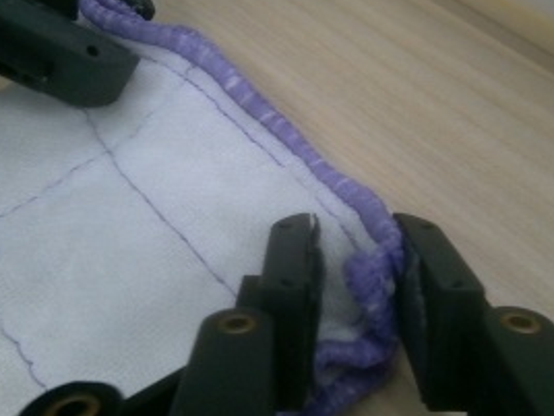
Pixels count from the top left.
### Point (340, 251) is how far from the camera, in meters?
I'd say 0.089 m.

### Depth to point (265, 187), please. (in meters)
Estimated at 0.098 m.

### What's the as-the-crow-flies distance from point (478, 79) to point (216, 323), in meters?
My estimate is 0.108 m.

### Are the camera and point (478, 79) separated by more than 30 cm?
no

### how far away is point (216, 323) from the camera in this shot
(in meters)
About 0.065 m from the camera.

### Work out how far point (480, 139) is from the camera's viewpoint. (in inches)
I'd estimate 4.8 in.

